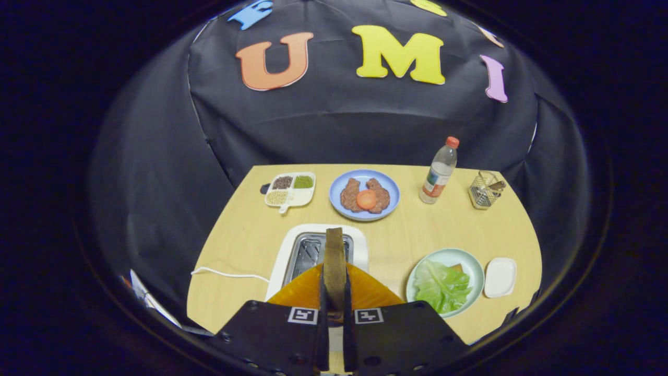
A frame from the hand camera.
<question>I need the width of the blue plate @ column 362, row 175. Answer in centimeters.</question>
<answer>roughly 20.5 centimeters</answer>
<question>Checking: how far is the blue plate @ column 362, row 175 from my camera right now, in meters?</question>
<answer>It's roughly 0.544 meters from the lens.</answer>
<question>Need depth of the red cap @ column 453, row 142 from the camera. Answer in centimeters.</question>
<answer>Maybe 31.3 centimeters.</answer>
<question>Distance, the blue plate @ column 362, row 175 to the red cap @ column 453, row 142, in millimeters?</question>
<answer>approx 309 millimeters</answer>
